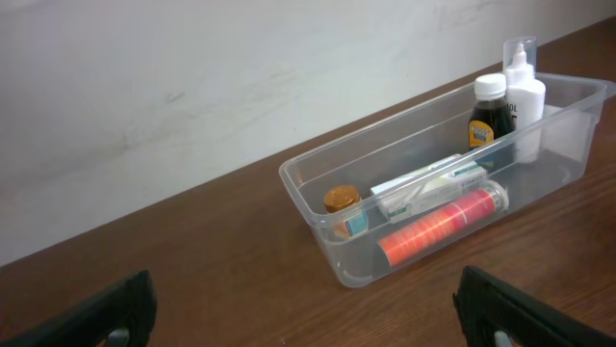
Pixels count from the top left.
Q: Advance the TCP 0.12 m along its approach direction: would it remain short of the white bottle?
[a] Yes [b] No
A: [a]
Q: Camera view: the container located at 397,146 left or right of the gripper?
[a] right [b] left
A: [a]
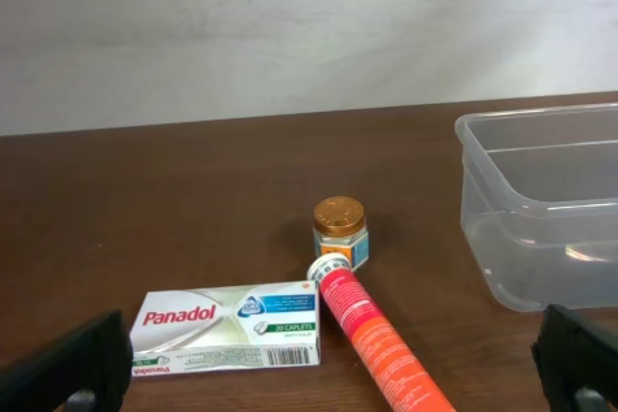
Q: Advance the TCP 0.4 m along its approach direction: would it remain short of the jar?
[a] Yes [b] No
A: [b]
Q: Camera view: the box located at 234,328 left or right of the gripper?
[a] right [b] left
A: [b]
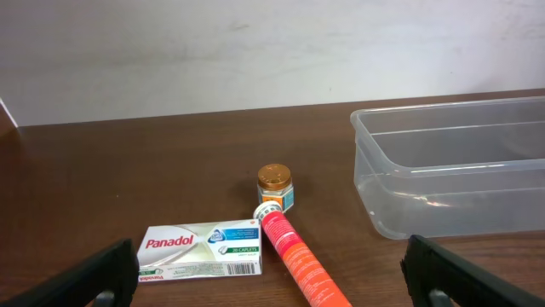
Q: Advance the TCP 0.18 m along its approach direction: would it remain short of the orange tube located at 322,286?
[a] No [b] Yes
A: [a]
Q: Camera view: the box located at 207,250 left or right of the gripper?
[a] right [b] left
A: [b]
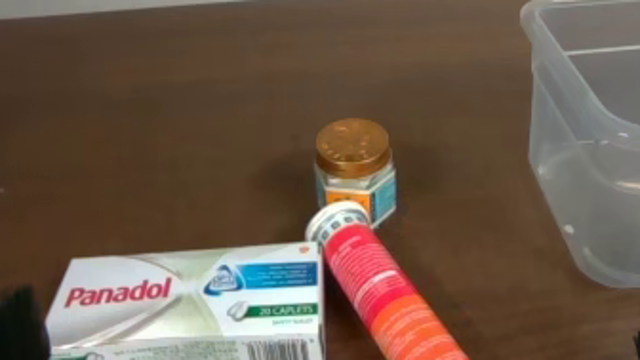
Q: Advance the TCP 0.28 m along its approach direction: would it remain short of the box located at 202,311?
[a] Yes [b] No
A: [b]
Q: Camera view: the box located at 202,311 left or right of the gripper?
[a] right [b] left
A: [b]
